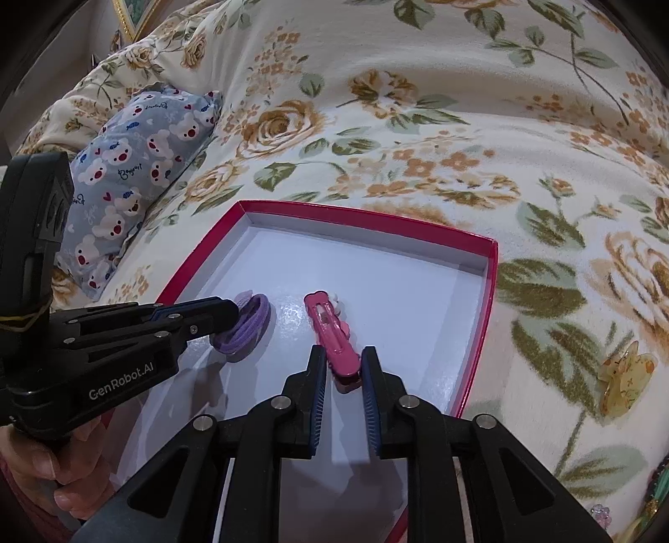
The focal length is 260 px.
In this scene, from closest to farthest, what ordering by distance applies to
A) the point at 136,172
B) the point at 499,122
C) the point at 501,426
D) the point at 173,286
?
the point at 501,426
the point at 173,286
the point at 499,122
the point at 136,172

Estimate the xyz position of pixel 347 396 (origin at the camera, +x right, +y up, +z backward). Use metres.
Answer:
(0.004, -0.057, -0.126)

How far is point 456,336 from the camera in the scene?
130 millimetres

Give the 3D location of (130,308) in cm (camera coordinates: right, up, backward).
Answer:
(-13.3, -1.4, -12.4)

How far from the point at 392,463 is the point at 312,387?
0.061 metres

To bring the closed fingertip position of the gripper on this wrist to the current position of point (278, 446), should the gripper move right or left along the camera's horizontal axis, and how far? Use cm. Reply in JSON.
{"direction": "left", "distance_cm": 1.9}

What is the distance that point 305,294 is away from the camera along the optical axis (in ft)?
0.563

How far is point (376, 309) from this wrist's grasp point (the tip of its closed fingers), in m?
0.038

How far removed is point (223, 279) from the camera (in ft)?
0.660

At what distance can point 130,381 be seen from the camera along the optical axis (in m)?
0.068

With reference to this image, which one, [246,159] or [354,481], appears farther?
[246,159]

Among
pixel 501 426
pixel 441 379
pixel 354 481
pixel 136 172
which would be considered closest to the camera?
pixel 501 426

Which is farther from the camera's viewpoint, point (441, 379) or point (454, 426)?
point (441, 379)

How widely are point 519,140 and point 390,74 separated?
0.200m

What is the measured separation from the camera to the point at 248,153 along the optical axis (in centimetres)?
39.8

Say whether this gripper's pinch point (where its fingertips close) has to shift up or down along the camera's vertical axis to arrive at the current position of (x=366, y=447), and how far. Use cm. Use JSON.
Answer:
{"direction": "down", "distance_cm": 4.3}

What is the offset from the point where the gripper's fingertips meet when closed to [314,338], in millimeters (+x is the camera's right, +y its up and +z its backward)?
(-16, 6, -22)

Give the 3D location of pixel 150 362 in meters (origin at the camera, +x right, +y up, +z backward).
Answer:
(-0.076, -0.031, -0.080)

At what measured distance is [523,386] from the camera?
104mm

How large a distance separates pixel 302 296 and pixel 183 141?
1.800ft

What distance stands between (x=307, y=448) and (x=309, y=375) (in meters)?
0.034

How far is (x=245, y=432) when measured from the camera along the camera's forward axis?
2.45 inches

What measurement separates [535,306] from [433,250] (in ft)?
0.254

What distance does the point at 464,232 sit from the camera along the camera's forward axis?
0.449 ft

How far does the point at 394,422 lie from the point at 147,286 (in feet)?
1.103

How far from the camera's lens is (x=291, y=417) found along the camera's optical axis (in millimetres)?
74

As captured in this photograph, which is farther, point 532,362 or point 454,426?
point 532,362
